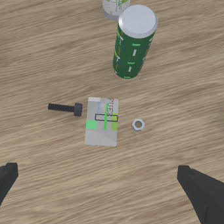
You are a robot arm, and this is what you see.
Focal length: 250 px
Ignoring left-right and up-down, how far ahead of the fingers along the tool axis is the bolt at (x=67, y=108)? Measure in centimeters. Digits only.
30.0
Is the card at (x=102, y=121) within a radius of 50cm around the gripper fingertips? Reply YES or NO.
YES
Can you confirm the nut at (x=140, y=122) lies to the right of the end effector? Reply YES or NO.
YES
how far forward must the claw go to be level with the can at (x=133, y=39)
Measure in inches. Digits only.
9.5
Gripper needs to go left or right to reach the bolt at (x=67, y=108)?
left
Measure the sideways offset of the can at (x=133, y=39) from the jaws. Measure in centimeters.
right 4.7
